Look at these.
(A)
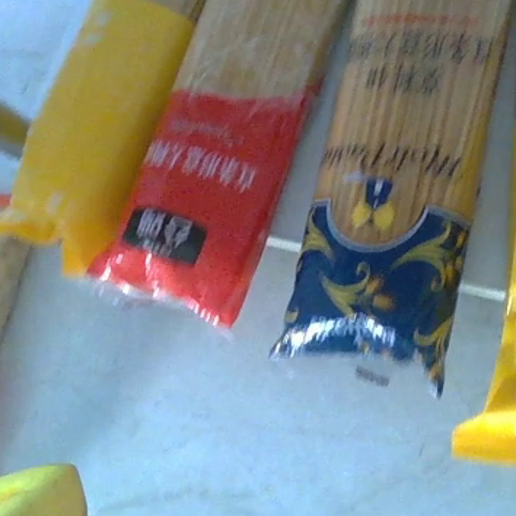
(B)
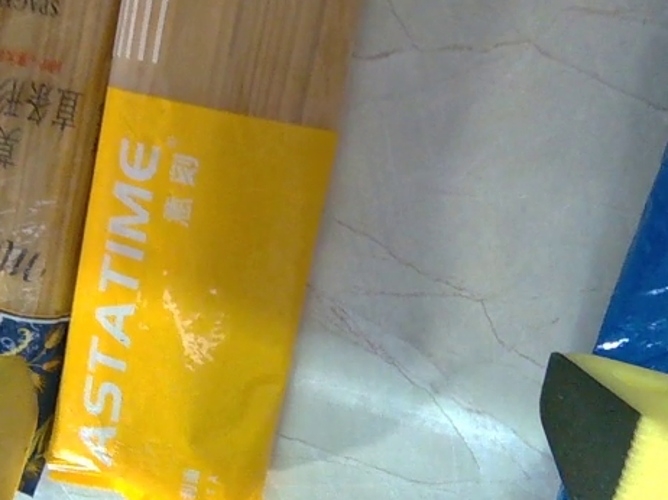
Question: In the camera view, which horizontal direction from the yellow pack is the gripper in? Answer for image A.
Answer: right

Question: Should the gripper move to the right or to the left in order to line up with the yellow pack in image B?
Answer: left

